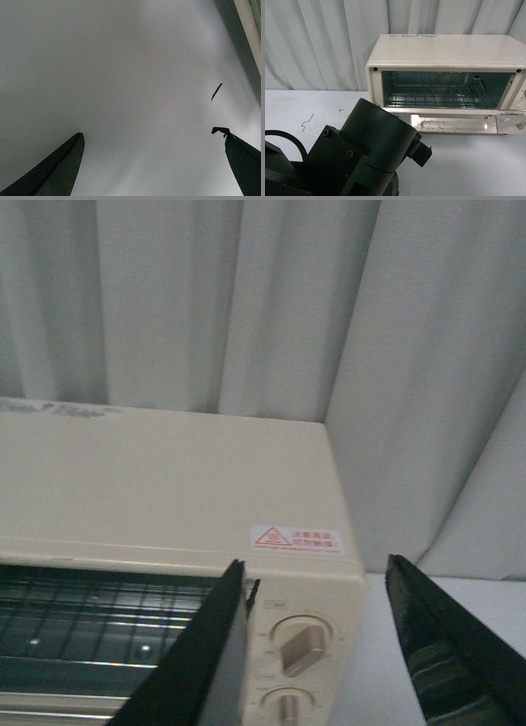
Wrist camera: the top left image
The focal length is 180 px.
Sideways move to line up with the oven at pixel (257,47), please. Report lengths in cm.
right by 8.9
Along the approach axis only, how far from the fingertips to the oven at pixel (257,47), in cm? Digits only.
6.1
